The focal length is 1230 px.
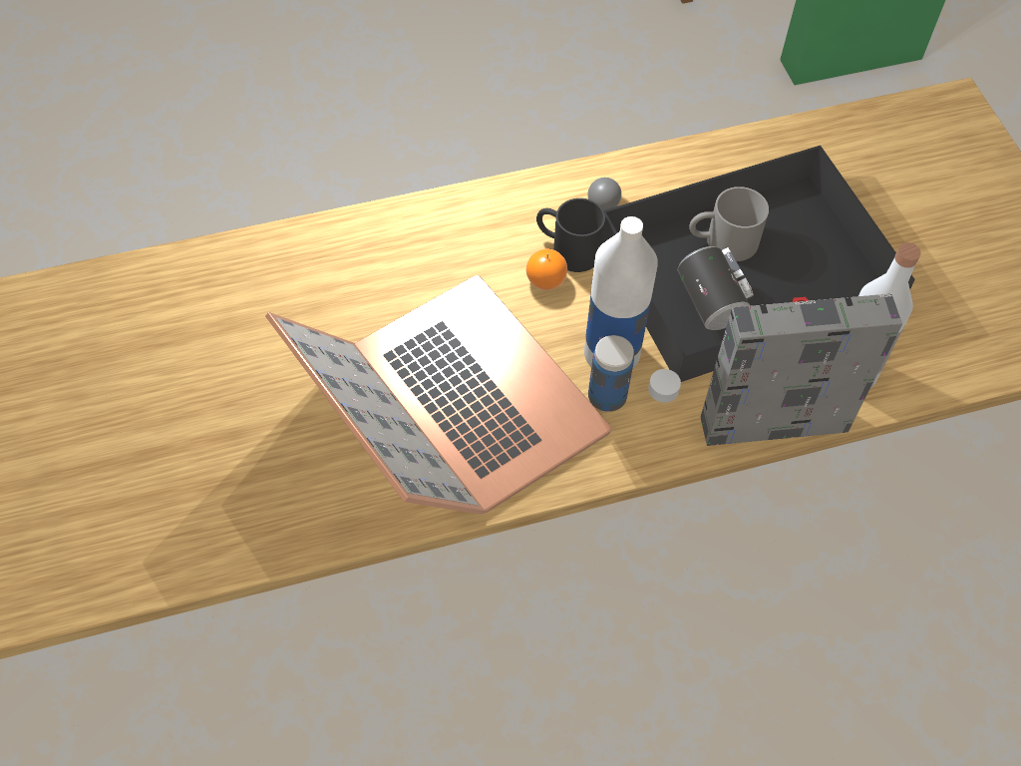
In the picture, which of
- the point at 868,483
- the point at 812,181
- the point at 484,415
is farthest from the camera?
the point at 868,483

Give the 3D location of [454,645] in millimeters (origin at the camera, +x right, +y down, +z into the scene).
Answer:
(-108, 504, 2357)

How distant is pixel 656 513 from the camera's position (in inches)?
98.94

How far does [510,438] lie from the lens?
5.975 feet

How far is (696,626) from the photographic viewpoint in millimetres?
2385

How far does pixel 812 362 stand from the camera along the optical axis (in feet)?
5.46

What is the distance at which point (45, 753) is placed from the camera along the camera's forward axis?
2237 millimetres

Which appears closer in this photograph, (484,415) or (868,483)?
(484,415)

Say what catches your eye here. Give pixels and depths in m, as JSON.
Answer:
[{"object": "cap", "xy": [664, 385], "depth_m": 1.863}, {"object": "ball", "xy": [605, 192], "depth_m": 2.024}]

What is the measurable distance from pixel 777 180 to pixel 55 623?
1331 mm

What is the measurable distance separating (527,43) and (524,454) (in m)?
1.74

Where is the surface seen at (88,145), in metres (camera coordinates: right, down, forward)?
(-1.038, -0.585, 3.019)

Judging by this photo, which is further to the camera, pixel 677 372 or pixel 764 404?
pixel 677 372

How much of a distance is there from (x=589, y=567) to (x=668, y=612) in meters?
0.18

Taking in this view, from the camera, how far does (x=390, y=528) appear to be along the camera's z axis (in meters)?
1.75

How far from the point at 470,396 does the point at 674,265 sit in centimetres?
41.9

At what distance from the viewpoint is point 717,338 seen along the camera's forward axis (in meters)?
1.93

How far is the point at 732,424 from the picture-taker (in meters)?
1.78
